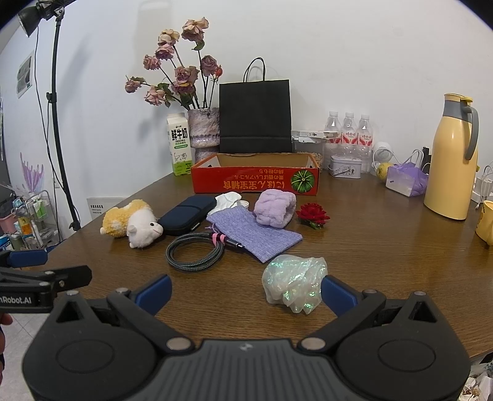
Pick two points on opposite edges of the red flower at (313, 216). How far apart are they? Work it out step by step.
Actual size ≈ 5.7 cm
Edge pixels: (300, 205), (323, 225)
Size in the image = √((323 − 300)² + (225 − 205)²) = 30 px
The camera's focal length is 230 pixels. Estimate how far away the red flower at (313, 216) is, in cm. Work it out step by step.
Distance from the camera = focal length × actual size / size in the image = 230 × 5.7 / 30 = 43.7 cm
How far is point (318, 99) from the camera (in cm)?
74.6
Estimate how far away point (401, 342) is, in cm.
4.8
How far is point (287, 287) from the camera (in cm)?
21.5
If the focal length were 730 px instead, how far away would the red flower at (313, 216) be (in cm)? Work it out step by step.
Distance from the camera = focal length × actual size / size in the image = 730 × 5.7 / 30 = 138.7 cm
